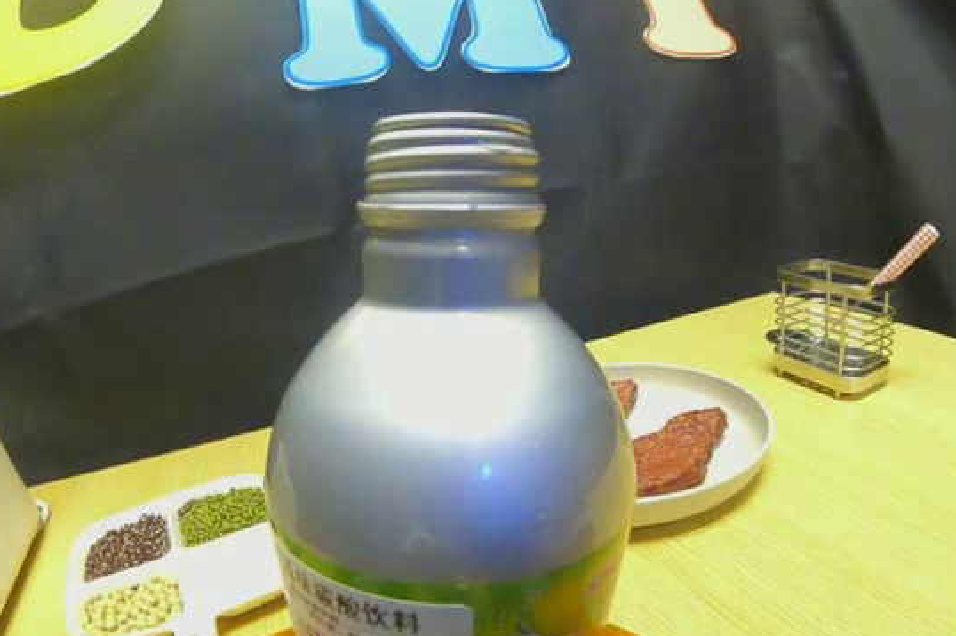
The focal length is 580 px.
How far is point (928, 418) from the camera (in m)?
0.310
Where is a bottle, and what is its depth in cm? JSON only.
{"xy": [446, 477], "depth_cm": 7.5}
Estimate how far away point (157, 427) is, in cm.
50.5
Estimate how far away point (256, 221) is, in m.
0.489
